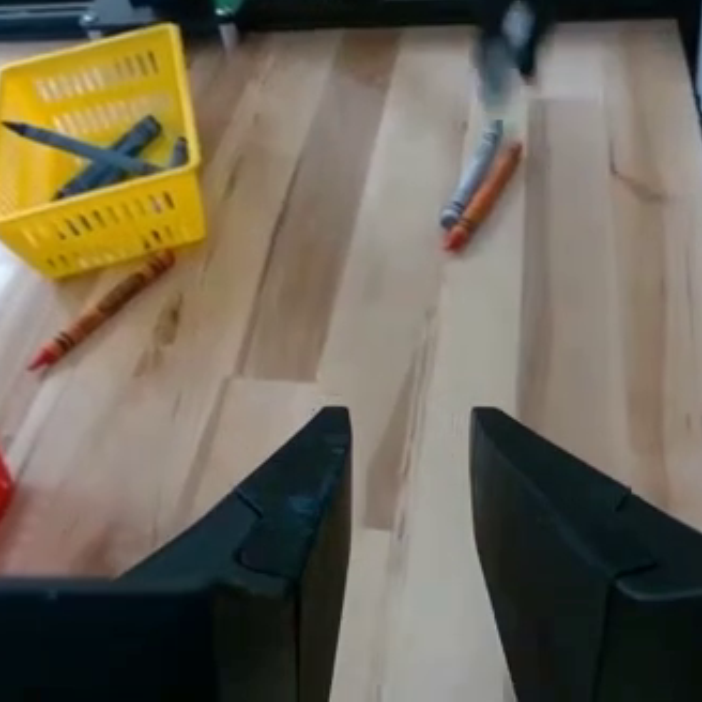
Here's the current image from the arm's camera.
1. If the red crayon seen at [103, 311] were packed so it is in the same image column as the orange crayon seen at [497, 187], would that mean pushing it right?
yes
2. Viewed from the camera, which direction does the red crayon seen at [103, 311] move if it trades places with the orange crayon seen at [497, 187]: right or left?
right
